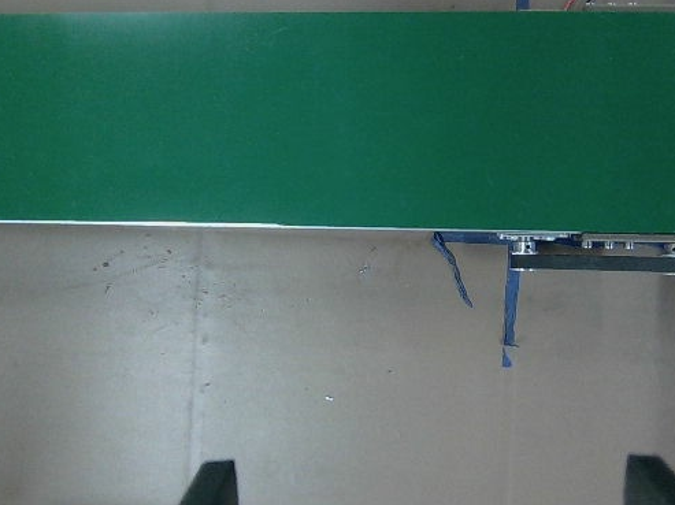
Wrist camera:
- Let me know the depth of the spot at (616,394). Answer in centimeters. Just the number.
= 48.2
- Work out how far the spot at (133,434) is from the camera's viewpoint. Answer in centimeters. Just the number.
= 53.2
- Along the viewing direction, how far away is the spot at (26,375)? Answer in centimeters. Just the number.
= 54.4
